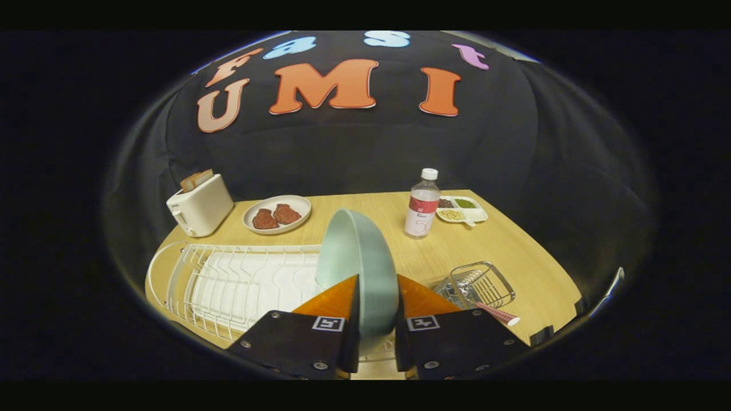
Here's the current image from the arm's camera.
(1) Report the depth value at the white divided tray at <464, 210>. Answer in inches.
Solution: 19 in from the camera.
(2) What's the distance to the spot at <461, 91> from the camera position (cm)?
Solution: 44 cm, roughly.
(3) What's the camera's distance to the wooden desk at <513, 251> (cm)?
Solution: 34 cm.
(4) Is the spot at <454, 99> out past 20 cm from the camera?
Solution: Yes.
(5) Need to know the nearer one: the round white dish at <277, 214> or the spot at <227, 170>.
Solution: The round white dish at <277, 214> is closer.
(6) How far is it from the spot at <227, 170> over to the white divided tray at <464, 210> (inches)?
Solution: Around 32 in, point to point.
